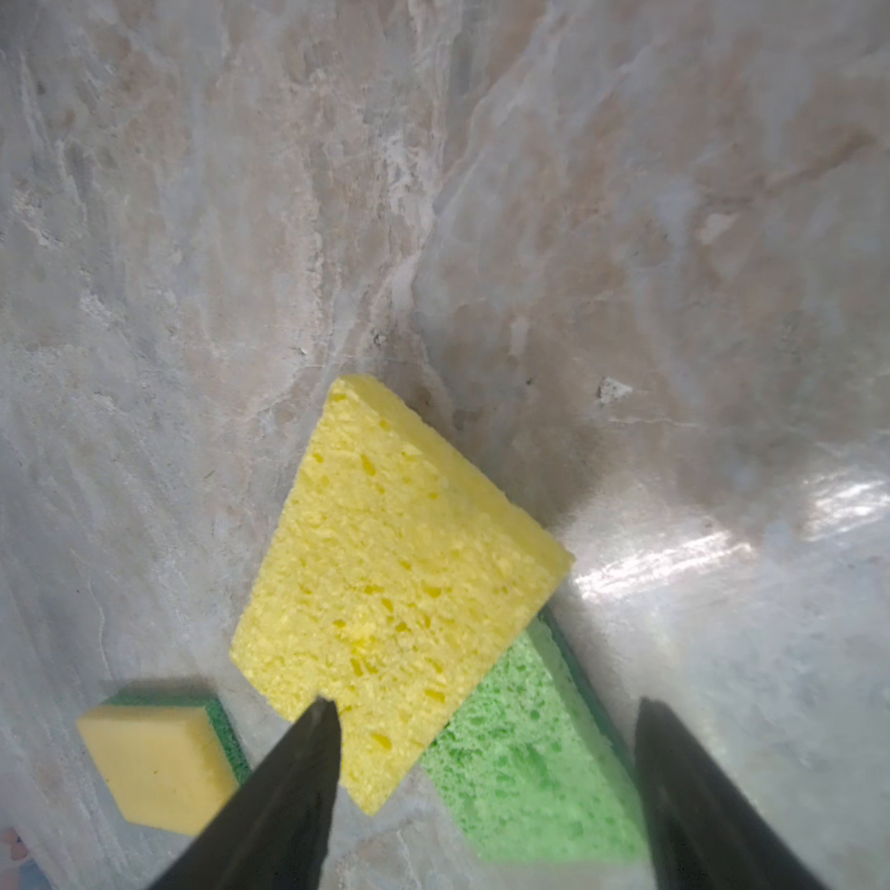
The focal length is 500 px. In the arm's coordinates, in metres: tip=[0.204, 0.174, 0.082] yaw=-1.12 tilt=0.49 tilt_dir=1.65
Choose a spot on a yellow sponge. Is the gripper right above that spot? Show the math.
Yellow sponge: at (399, 587)
Spot straight below the gripper: (579, 559)
Error right in the picture ~ -0.040 m
Error up in the picture ~ 0.002 m
Picture right, in the arm's axes = (cos(yaw), sin(yaw)) = (cos(-1.12), sin(-1.12)) = (0.436, -0.900)
Picture up, in the arm's axes = (-sin(yaw), cos(yaw)) = (0.900, 0.436)
Move = error right * picture right + error up * picture up = -0.040 * (0.436, -0.900) + 0.002 * (0.900, 0.436) = (-0.016, 0.037) m
New position = tip + move = (0.204, 0.174) + (-0.016, 0.037) = (0.188, 0.211) m
Distance to move = sqrt((-0.016)**2 + 0.037**2) = 0.040 m
Lined up (within 0.02 m)? 0.040 >= 0.02, so no
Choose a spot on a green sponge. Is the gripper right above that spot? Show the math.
Green sponge: at (529, 762)
Spot straight below the gripper: (579, 559)
Error right in the picture ~ -0.008 m
Error up in the picture ~ -0.060 m
Picture right, in the arm's axes = (cos(yaw), sin(yaw)) = (cos(-1.12), sin(-1.12)) = (0.436, -0.900)
Picture up, in the arm's axes = (-sin(yaw), cos(yaw)) = (0.900, 0.436)
Move = error right * picture right + error up * picture up = -0.008 * (0.436, -0.900) + (-0.060) * (0.900, 0.436) = (-0.057, -0.019) m
New position = tip + move = (0.204, 0.174) + (-0.057, -0.019) = (0.147, 0.155) m
Distance to move = sqrt((-0.057)**2 + (-0.019)**2) = 0.060 m
Lined up (within 0.02 m)? 0.060 >= 0.02, so no
